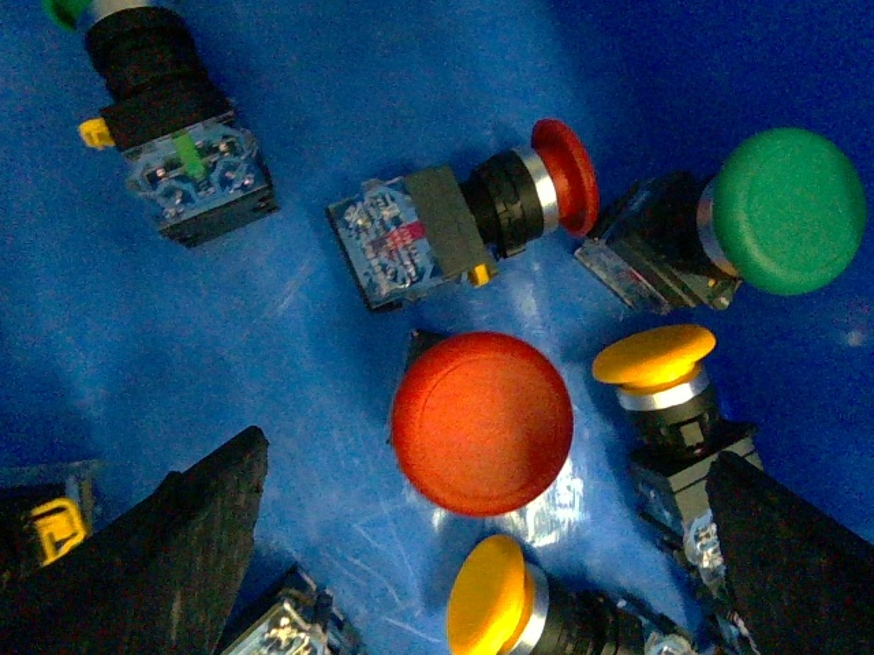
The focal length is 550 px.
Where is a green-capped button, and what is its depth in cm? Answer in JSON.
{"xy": [790, 212], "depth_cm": 12.1}
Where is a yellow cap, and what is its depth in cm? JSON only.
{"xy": [653, 360], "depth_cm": 16.2}
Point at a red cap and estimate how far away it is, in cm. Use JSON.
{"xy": [481, 412], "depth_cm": 11.1}
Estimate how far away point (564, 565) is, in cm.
18.5
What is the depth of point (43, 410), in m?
0.162
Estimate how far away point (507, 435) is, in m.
0.111
